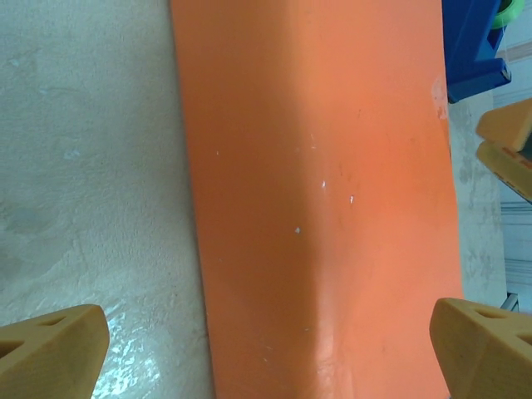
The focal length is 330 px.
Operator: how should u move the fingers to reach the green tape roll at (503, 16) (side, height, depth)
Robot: right 26.4 centimeters / up 9.6 centimeters / forward 34.2 centimeters
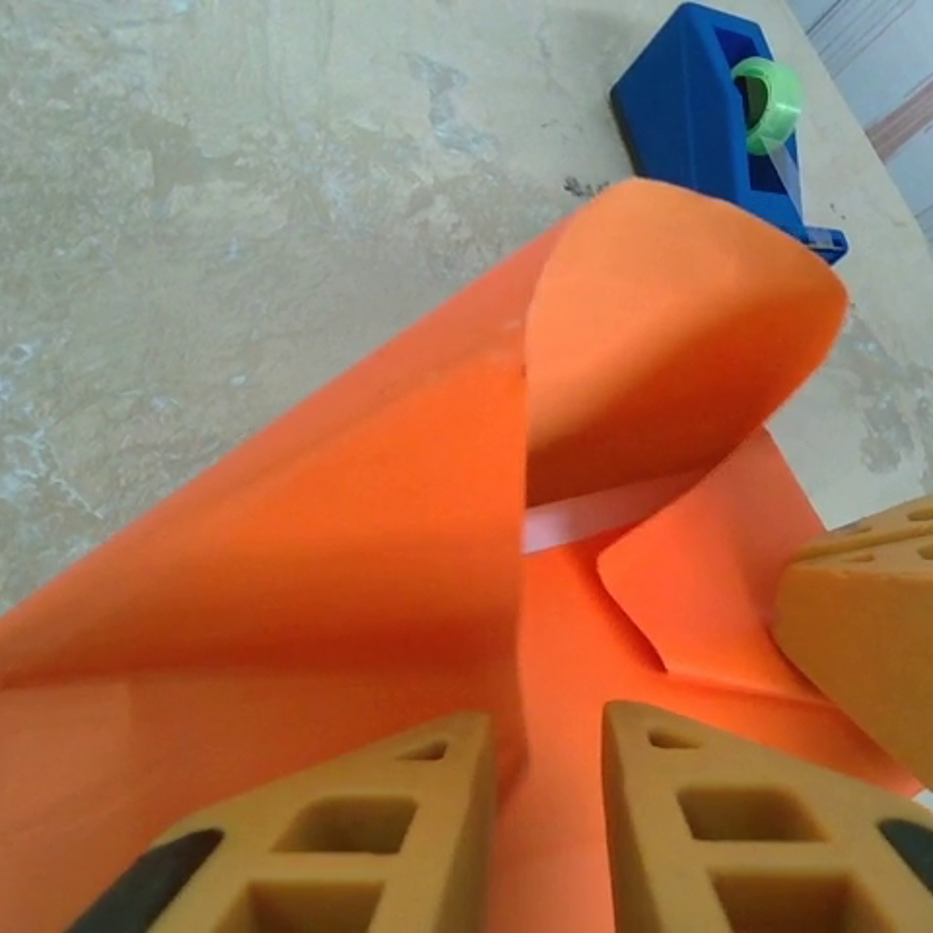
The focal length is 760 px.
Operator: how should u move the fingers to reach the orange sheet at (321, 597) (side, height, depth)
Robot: left 2.2 centimeters / up 2.7 centimeters / back 0.8 centimeters
